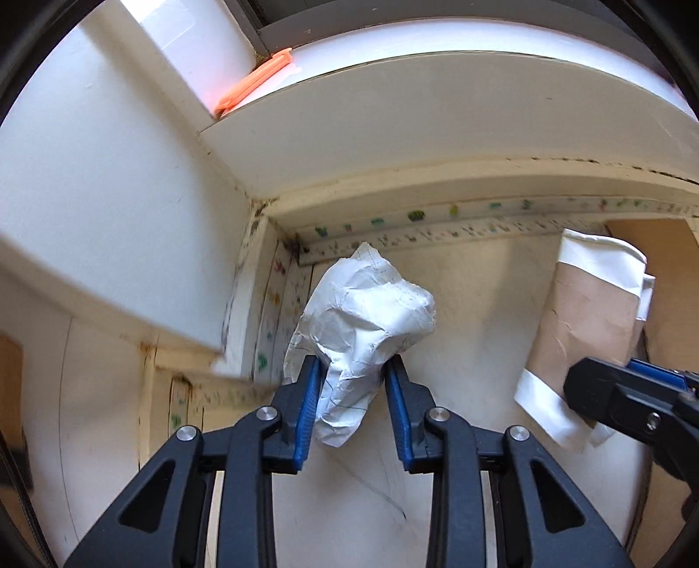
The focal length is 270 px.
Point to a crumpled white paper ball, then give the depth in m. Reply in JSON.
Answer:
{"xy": [364, 314], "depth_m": 0.100}

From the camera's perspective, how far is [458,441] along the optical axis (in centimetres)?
6.1

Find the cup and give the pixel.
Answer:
(585,332)

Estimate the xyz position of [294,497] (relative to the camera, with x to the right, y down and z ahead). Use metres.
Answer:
(-0.034, 0.128, 0.133)

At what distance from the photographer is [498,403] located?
12.2cm

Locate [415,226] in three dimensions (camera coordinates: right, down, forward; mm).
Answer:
(47, -48, 177)

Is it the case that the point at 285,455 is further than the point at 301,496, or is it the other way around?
the point at 301,496

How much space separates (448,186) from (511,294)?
0.076 metres

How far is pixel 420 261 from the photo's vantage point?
0.553 feet

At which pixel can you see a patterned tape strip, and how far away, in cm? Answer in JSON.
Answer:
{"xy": [437, 227], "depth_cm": 17.3}

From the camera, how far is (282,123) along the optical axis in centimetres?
12.3

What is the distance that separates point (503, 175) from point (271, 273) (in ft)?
0.514

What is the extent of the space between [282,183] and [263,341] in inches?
4.00

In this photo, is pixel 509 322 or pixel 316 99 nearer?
pixel 316 99

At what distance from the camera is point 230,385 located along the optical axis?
0.564 feet

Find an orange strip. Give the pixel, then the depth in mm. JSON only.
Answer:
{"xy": [253, 83], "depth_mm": 113}

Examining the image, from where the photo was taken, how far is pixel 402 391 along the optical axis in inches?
3.45

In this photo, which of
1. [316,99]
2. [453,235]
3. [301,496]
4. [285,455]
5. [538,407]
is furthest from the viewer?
[453,235]

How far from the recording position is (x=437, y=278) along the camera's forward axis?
16.1cm

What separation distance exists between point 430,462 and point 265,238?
5.85 inches

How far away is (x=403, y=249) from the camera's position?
175mm

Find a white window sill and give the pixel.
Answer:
(437,131)
